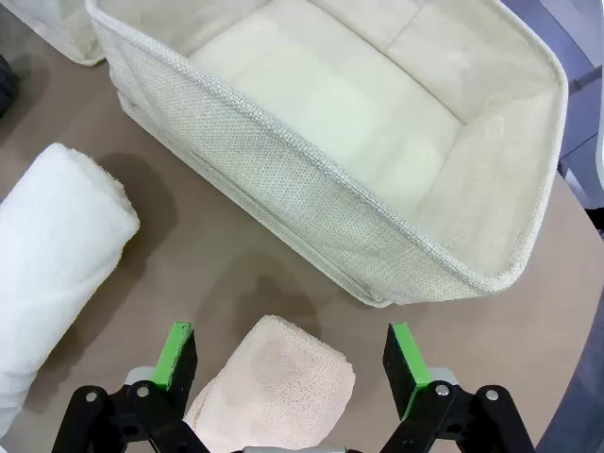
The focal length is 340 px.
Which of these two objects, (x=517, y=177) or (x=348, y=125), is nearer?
(x=517, y=177)

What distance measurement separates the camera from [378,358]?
251 mm

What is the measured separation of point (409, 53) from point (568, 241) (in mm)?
279

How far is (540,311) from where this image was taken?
0.960 ft

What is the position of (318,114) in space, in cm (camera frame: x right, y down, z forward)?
(1.3, -9.5, 26.3)

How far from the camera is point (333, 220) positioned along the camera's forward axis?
0.535 feet

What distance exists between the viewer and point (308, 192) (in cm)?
15.8

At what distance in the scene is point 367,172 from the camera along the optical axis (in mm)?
265

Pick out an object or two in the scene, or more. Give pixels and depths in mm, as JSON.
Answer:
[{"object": "white towel", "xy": [57, 245], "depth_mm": 149}]

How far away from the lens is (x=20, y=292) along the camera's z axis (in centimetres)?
13.9

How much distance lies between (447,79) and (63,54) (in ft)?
1.181

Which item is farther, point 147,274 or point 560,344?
point 560,344

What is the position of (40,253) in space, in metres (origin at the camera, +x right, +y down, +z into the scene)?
(-0.141, 0.011, 0.144)

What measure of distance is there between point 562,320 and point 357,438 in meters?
0.269

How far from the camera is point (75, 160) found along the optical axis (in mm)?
158

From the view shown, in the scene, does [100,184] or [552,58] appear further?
[552,58]

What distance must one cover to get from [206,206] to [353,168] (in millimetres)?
117

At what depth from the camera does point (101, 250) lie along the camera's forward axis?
170 mm
